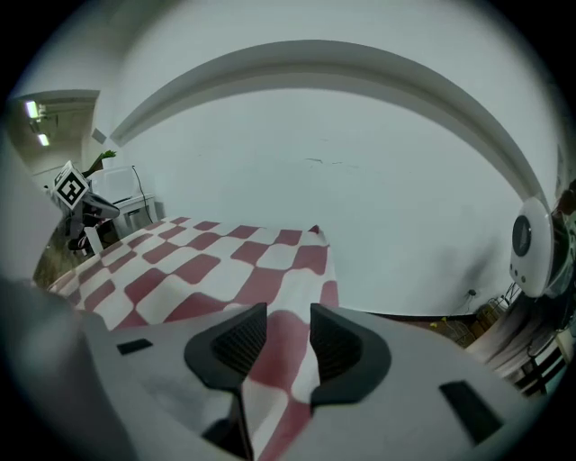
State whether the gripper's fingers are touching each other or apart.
The gripper's fingers are apart, with a gap between them.
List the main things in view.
A checkered cloth on a table, a black-and-white square marker, a green plant, a white wall, a white device on the right and the gripper's dark fingers.
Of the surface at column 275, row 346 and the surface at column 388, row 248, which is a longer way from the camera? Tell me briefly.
That's the surface at column 388, row 248.
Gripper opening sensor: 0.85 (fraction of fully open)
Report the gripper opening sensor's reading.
0.85 of fully open
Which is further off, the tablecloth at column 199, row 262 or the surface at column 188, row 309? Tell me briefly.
The tablecloth at column 199, row 262, I'd say.
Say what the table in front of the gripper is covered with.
The table is covered with a red and white checkered cloth.
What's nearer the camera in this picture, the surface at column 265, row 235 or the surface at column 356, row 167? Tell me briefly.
I'd say the surface at column 265, row 235.
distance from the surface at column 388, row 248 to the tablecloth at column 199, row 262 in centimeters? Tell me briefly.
It comes to 82.2 cm.
